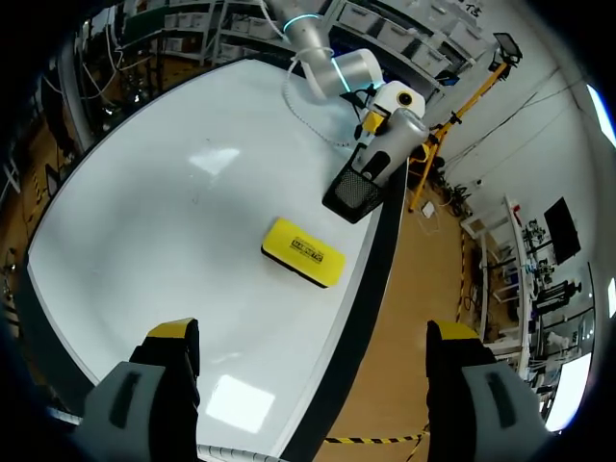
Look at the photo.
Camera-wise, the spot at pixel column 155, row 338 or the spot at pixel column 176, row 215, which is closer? The spot at pixel column 155, row 338
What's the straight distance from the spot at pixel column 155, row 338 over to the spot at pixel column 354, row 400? 51.4 inches
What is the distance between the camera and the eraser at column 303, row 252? 10.4 inches
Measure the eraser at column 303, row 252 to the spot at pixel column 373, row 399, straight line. 50.7 inches
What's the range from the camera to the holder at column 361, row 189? 10.9 inches
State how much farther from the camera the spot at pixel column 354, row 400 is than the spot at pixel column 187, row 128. 23.9 inches
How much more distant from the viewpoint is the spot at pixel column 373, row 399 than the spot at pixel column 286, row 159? 23.0 inches
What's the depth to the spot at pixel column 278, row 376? 8.3 inches
